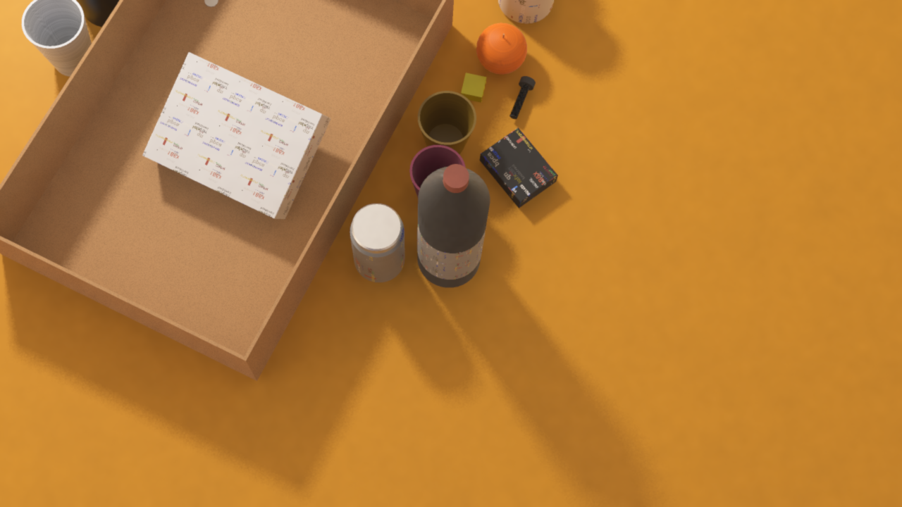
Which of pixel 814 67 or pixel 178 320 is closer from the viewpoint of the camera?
pixel 178 320

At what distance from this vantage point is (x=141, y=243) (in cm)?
174.5

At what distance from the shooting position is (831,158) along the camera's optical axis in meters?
1.82

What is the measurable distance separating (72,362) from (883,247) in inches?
44.70

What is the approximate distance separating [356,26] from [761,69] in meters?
0.60

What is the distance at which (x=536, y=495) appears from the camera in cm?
165.7

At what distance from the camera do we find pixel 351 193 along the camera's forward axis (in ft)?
5.66

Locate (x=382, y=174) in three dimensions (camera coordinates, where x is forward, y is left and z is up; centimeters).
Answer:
(179.0, 9.7, 11.2)

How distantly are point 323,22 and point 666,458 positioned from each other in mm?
798

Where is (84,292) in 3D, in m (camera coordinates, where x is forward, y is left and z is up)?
(1.695, 0.493, -0.053)

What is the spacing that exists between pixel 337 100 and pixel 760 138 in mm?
615

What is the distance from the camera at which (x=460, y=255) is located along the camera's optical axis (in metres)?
1.61

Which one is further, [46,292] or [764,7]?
[764,7]

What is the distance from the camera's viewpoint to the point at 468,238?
155.0 cm

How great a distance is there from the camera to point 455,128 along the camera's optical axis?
1.81m

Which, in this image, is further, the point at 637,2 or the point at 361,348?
the point at 637,2

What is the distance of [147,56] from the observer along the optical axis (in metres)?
1.83

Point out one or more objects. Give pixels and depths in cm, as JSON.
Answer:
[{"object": "cup", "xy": [56, 31], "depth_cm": 180.5}]
